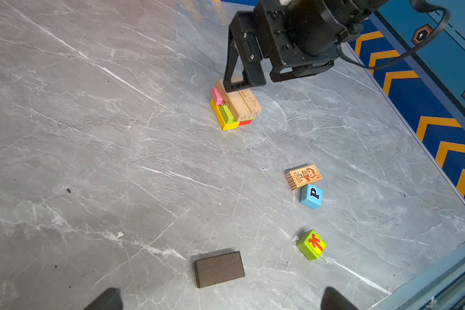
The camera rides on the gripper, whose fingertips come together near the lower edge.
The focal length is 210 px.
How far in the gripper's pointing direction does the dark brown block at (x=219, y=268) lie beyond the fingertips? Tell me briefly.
Roughly 12 centimetres.
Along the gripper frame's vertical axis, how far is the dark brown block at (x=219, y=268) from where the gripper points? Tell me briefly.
It's 12 centimetres down.
